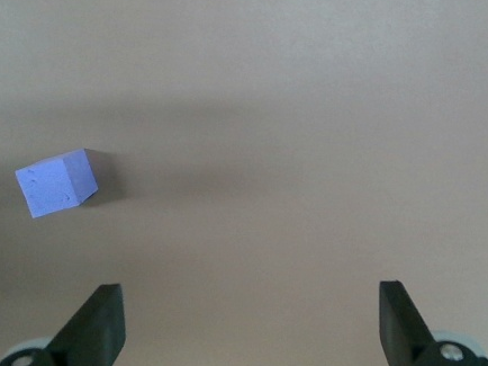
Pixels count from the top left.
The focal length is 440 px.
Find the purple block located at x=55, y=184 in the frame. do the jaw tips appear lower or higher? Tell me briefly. The jaw tips are lower in the frame.
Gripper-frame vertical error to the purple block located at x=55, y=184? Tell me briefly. Move 46 millimeters down.
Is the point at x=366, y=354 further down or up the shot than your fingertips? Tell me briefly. In the shot, the point at x=366, y=354 appears further down.
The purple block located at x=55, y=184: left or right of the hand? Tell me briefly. It's left for the purple block located at x=55, y=184.
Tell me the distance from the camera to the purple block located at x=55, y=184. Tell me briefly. The purple block located at x=55, y=184 sits about 512 millimeters away.
